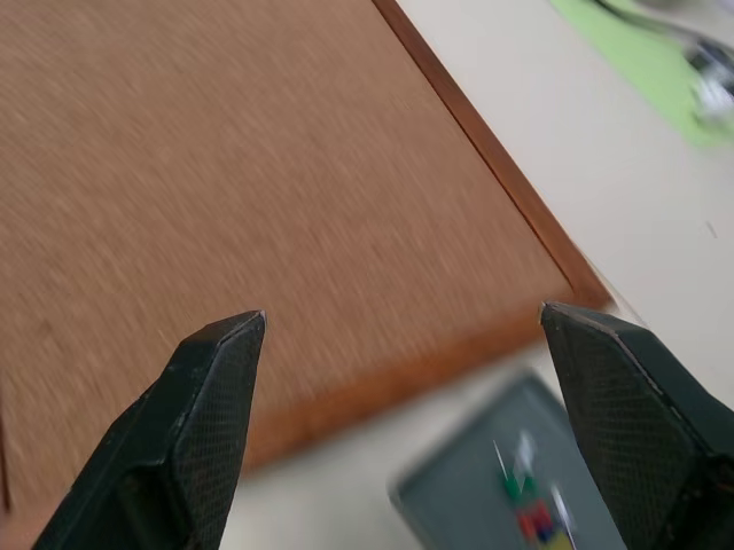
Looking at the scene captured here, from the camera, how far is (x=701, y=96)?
0.355 metres

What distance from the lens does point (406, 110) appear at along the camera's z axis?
27.4 cm

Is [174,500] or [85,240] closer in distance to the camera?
[174,500]

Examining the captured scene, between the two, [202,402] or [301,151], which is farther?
[301,151]

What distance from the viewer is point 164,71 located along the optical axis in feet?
0.829

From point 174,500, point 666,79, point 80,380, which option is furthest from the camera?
point 666,79

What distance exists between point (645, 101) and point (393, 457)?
33.2cm

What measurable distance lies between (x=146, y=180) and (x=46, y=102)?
2.85 inches

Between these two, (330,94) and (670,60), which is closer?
(330,94)

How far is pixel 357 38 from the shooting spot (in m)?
0.299

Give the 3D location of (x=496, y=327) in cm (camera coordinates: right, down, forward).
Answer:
(6.5, 2.4, 21.5)

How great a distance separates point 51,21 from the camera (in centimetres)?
25.5

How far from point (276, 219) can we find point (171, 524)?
171 millimetres

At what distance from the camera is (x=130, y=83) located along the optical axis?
0.244 metres

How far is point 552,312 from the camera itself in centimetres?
9.8

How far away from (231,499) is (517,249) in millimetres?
200

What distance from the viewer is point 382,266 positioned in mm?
219

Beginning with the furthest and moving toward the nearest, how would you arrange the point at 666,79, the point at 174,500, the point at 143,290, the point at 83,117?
1. the point at 666,79
2. the point at 83,117
3. the point at 143,290
4. the point at 174,500

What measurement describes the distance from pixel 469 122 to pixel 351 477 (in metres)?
0.214

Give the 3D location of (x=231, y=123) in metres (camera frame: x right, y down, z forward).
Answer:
(-0.070, -0.084, 0.243)

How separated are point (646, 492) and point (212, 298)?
0.555ft

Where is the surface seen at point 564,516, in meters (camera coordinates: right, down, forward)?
(0.085, 0.100, 0.186)

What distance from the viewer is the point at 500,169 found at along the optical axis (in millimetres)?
264
